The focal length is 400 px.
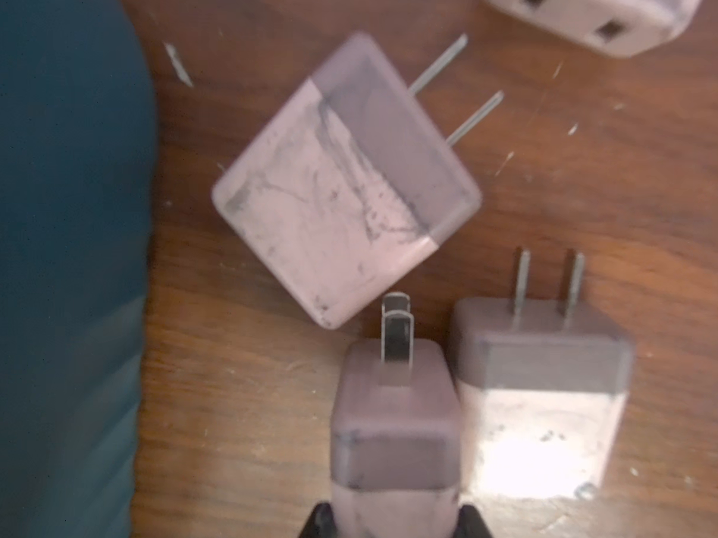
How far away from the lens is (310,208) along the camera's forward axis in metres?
0.083

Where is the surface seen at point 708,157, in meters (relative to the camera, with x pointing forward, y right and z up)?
(0.097, 0.091, 0.027)

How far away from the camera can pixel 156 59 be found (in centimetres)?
10.4

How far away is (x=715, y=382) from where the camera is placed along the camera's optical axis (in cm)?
11.2

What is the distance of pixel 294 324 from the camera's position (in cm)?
11.9

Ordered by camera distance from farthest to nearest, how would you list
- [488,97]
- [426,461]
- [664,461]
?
1. [664,461]
2. [488,97]
3. [426,461]

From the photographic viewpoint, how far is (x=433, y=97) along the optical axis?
100 mm

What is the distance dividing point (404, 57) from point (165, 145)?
6.6 cm

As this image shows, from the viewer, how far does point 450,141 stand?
101 mm

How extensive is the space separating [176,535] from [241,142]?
0.125 meters

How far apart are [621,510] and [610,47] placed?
133mm

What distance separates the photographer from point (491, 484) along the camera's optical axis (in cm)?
9.4

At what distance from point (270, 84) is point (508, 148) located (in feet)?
0.205

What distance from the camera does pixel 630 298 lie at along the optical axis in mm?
108

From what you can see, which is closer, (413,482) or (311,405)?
(413,482)

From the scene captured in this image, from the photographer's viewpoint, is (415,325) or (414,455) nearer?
(414,455)

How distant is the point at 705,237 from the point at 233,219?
0.397 ft

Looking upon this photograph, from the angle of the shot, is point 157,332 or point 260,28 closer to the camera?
point 260,28

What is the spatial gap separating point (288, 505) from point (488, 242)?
104mm

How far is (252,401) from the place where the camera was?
127 mm

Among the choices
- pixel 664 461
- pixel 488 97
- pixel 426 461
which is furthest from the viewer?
pixel 664 461

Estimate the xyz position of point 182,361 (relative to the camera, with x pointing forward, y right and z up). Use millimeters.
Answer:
(125, -52, -26)

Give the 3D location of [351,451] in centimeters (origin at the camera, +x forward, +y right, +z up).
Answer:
(7.6, -0.1, -3.2)
